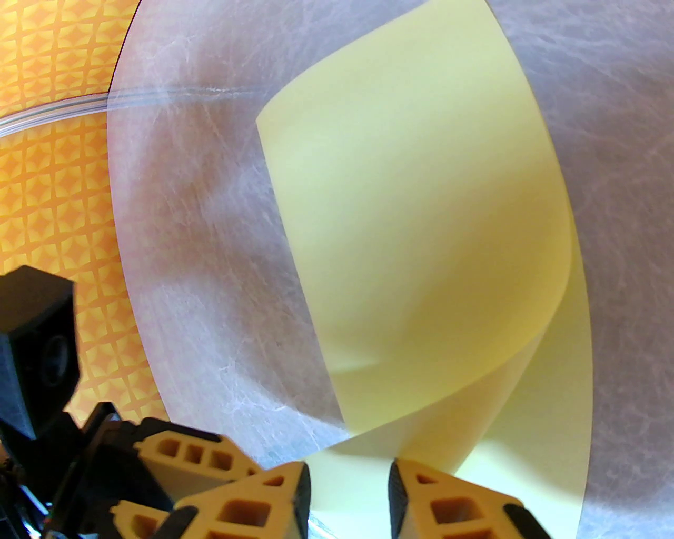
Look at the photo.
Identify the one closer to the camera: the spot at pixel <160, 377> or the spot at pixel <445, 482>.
The spot at pixel <445, 482>

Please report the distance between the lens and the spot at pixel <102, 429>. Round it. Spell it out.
Twelve centimetres

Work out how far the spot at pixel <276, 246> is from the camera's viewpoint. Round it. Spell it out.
Fourteen centimetres

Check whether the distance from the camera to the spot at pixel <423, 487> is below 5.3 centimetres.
No

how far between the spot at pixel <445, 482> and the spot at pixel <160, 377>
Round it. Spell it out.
Fifty-one centimetres

